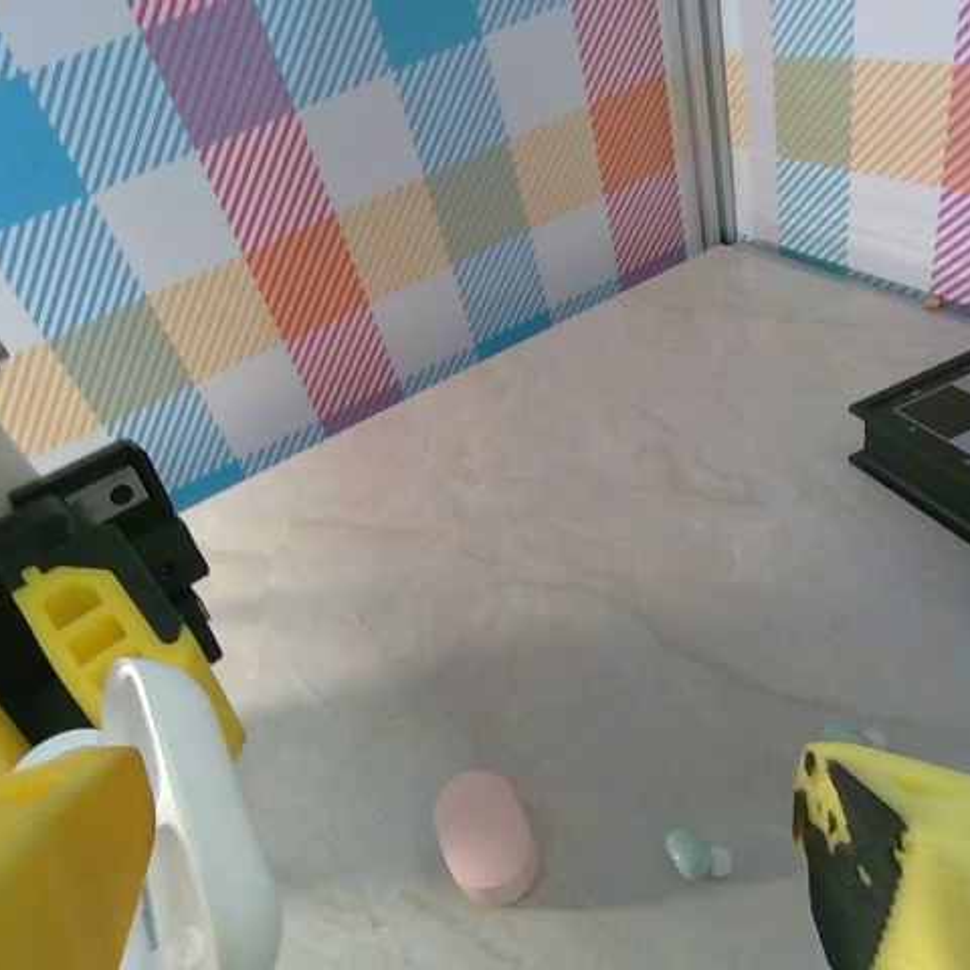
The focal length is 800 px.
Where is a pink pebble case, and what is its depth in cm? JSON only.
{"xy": [486, 833], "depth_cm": 35.5}
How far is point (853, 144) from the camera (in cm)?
65.2
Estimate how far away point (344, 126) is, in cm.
65.9
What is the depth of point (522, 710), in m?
0.43
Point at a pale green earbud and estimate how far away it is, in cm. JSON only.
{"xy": [696, 857], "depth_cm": 33.3}
